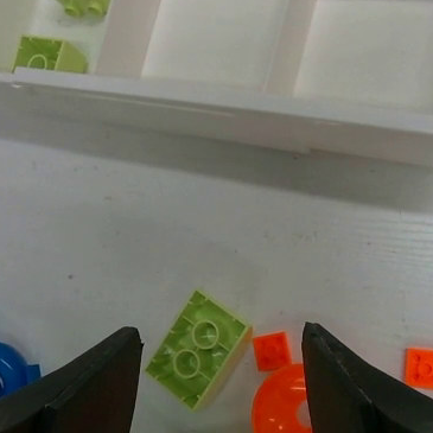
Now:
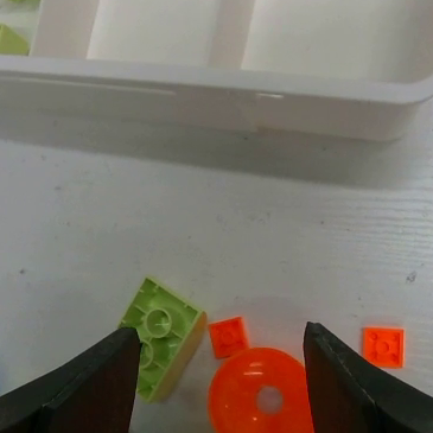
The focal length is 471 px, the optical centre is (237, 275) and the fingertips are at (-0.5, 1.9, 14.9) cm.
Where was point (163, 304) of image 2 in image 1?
[211, 316]
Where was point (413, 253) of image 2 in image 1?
out of view
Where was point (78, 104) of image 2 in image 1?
[134, 120]
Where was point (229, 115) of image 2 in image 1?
[281, 137]
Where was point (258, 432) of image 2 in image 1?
out of view
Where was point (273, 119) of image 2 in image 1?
[325, 142]
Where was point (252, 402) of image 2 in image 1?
[293, 416]
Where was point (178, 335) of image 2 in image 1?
[224, 347]
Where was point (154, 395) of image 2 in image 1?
[199, 405]
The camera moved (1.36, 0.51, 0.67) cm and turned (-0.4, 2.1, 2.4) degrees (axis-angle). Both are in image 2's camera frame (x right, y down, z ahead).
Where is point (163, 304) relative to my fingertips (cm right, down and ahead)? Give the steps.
Same point in image 1: (211, 316)
Lens distortion: small
Without the rotation = (211, 316) rotated by (0.4, -2.1, -2.4) degrees = (195, 314)
Shift in x = 195 - 163 = 32 px
Pixels from centre = 195 - 237 = -42 px
Depth = (focal length × move right - pixels from centre × move ahead) / shift = (471 × 1.36 - (-42) × 0.67) / 32 = (640.56 - (-28.14)) / 32 = 668.7 / 32 = 20.9 cm
Right of the camera = (x - centre x) × depth / focal length = (163 - 237) × 20.9 / 471 = -3.3 cm
Down from the camera = (y - centre y) × depth / focal length = (304 - 275) × 20.9 / 471 = 1.3 cm
From the fingertips = (right, down, depth) - fingertips = (-3.3, 1.3, 20.9) - (-0.5, 1.9, 14.9) = (-2.8, -0.6, 6.0) cm
If I closed now, would that point be between the fingertips? no
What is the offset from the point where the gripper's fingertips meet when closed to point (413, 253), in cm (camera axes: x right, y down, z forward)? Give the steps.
Same point in image 1: out of view, so can't triangulate
Depth by eye ≈ 19.7 cm
Right of the camera = (x - centre x) × depth / focal length = (413 - 237) × 19.7 / 471 = 7.4 cm
Down from the camera = (y - centre y) × depth / focal length = (253 - 275) × 19.7 / 471 = -0.9 cm
From the fingertips = (right, down, depth) - fingertips = (7.4, -0.9, 19.7) - (-0.5, 1.9, 14.9) = (7.9, -2.8, 4.8) cm
If I closed now, would that point be between the fingertips? no
